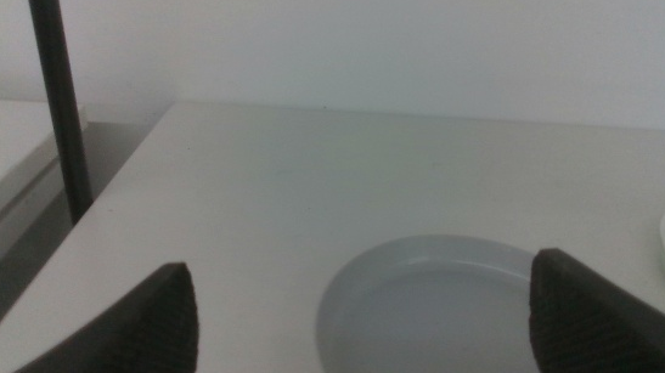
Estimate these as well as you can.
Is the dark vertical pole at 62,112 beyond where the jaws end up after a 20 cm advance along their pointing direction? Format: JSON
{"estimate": true}

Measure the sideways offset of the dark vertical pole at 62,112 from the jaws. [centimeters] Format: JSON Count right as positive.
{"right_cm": -21.4}

